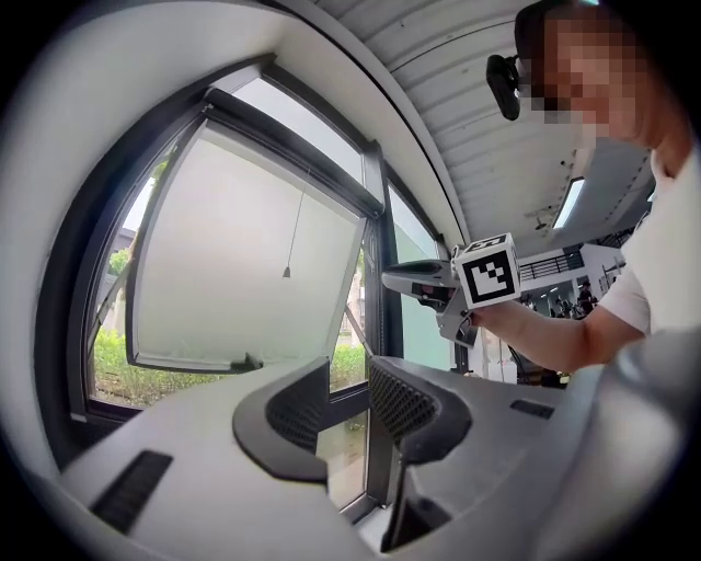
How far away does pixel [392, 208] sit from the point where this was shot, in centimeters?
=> 126.0 cm
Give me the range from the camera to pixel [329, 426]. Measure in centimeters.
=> 36.0 cm
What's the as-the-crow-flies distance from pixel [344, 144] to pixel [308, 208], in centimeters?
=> 71.2 cm
